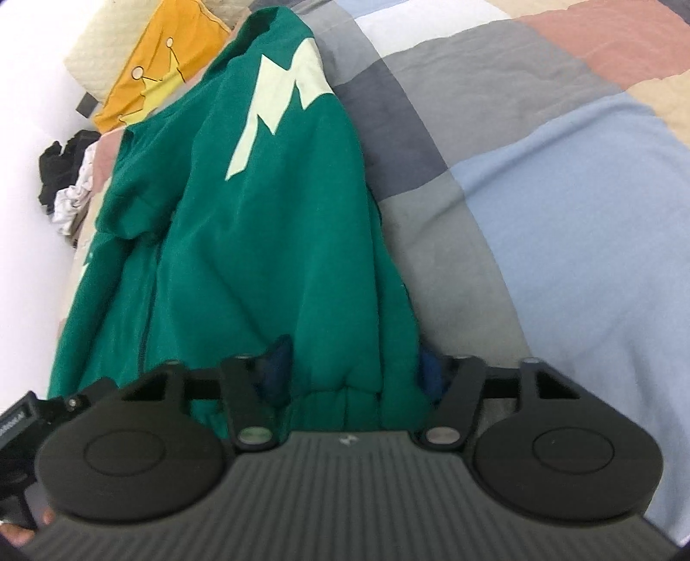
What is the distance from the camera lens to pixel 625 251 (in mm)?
112

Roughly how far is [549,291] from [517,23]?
292 millimetres

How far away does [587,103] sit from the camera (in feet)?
0.50

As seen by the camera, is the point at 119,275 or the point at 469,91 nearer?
the point at 469,91

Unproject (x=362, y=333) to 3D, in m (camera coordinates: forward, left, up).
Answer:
(0.133, -0.005, -0.027)

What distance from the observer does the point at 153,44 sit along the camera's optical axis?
648 millimetres

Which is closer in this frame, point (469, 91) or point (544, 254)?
point (544, 254)

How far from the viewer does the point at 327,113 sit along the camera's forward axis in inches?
7.67

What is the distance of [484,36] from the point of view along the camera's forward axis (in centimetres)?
23.1

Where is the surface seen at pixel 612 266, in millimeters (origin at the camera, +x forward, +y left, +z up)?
(114, -123, 1)

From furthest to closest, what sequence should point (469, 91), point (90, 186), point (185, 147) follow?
point (90, 186), point (185, 147), point (469, 91)

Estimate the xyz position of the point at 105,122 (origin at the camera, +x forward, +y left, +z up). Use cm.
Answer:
(79.8, 88.1, 52.5)

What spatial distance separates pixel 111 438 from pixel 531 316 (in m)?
0.16

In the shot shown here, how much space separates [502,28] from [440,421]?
0.35 m

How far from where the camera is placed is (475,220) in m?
0.16

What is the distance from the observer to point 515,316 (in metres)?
0.13

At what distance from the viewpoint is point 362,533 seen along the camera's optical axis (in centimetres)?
3.6

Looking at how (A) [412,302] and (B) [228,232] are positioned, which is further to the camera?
(B) [228,232]

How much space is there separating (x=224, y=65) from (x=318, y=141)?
359 millimetres

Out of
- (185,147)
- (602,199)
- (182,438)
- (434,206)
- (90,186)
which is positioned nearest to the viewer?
(182,438)

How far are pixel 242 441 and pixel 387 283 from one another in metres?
0.10

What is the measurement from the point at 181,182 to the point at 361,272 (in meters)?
0.27

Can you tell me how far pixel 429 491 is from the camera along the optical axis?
0.142 ft
